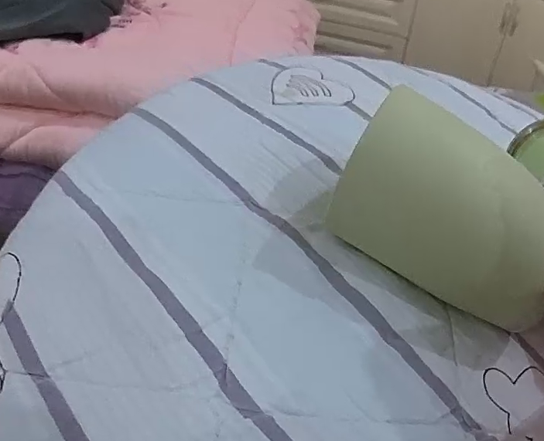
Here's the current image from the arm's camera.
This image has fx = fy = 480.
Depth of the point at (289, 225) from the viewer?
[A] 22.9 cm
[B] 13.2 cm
A

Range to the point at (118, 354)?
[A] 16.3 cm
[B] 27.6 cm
A

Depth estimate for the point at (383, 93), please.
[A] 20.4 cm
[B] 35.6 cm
B

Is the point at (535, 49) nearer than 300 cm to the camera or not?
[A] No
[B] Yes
B

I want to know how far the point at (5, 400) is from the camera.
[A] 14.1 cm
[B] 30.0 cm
A

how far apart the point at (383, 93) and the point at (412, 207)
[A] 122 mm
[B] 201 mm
B

